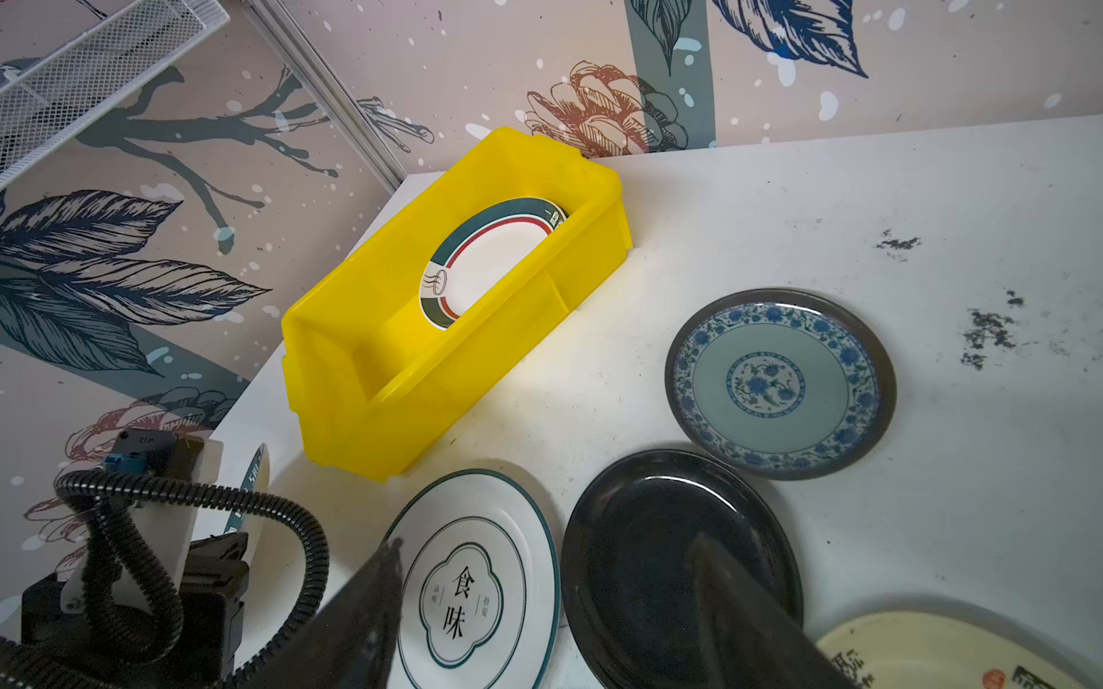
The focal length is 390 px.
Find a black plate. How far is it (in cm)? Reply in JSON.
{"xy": [664, 496], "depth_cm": 28.7}
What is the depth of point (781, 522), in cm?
26.0
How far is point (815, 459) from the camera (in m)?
0.262
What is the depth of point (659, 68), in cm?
45.5
